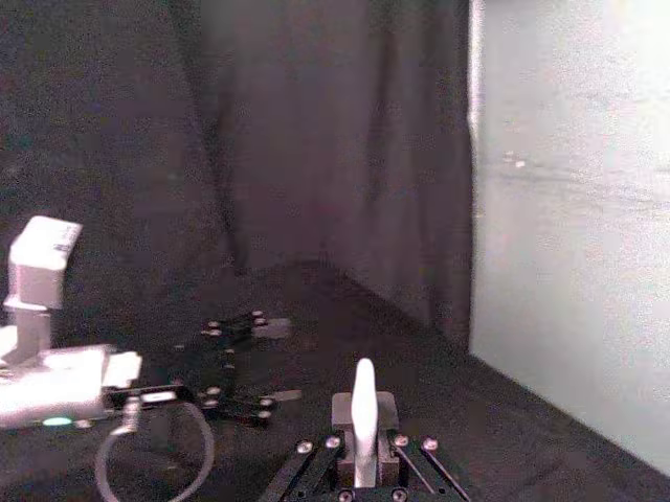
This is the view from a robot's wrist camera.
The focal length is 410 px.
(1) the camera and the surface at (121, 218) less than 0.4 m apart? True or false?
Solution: False
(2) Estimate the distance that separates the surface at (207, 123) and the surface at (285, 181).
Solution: Around 0.175 m
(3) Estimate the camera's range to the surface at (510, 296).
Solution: Around 0.829 m
